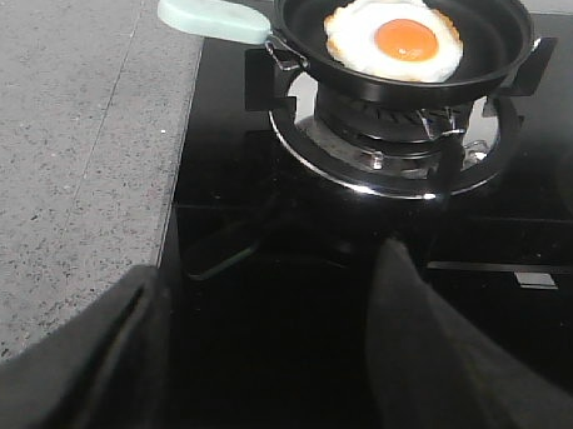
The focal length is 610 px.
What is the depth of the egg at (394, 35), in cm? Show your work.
Physical size ≈ 9.1 cm
Endpoints: (324, 23), (462, 48)
Size in pixels = sqrt((462 - 324)^2 + (48 - 23)^2) = 140 px
Depth = focal length * physical size / size in pixels = 610 * 9.1 / 140 = 39.6 cm
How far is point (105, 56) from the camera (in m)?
0.509
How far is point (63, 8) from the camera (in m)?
0.564
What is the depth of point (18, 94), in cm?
46.5
